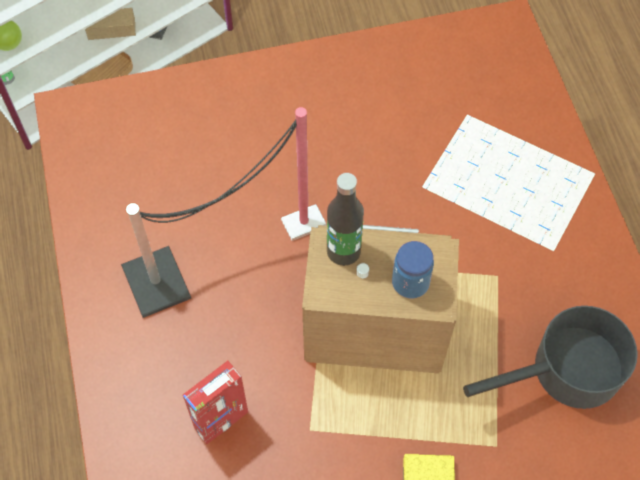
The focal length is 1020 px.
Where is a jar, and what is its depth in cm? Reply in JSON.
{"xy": [412, 269], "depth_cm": 165.5}
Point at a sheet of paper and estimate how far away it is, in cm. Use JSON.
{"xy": [509, 182], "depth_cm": 213.0}
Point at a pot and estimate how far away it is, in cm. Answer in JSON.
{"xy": [578, 358], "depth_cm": 194.1}
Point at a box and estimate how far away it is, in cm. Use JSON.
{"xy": [216, 402], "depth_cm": 173.7}
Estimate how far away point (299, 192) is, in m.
1.958
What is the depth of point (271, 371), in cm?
193.3
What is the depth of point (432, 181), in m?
2.131
